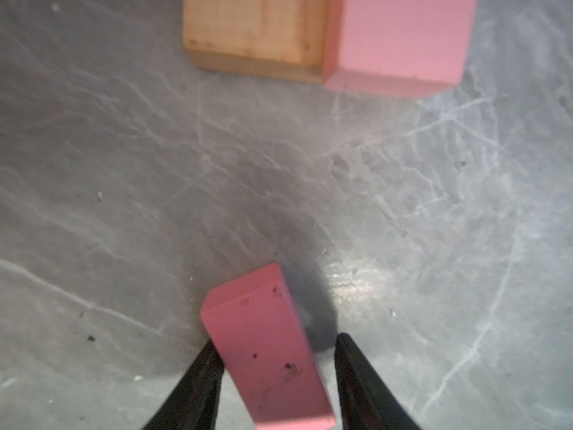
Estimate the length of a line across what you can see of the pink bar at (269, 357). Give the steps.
Actual size ≈ 2.9 cm
Endpoints: (230, 374), (308, 342)
Size in pixels = sqrt((308 - 230)^2 + (374 - 342)^2) = 84 px
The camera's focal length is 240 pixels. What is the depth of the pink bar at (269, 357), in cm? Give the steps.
Distance = focal length * actual size / size in pixels = 240 * 2.9 / 84 = 8.3 cm
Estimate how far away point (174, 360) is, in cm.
9.7
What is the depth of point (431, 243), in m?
0.10
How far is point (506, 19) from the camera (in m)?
0.08
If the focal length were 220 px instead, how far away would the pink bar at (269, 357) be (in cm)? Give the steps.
Distance = focal length * actual size / size in pixels = 220 * 2.9 / 84 = 7.6 cm
